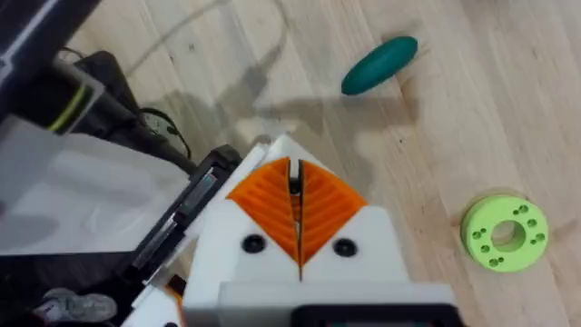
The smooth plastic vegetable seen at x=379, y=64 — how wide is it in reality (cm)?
3.4 cm, roughly.
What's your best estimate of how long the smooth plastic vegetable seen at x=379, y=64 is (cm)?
Estimated 9.0 cm.
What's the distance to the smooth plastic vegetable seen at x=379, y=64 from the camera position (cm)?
Estimated at 34.4 cm.
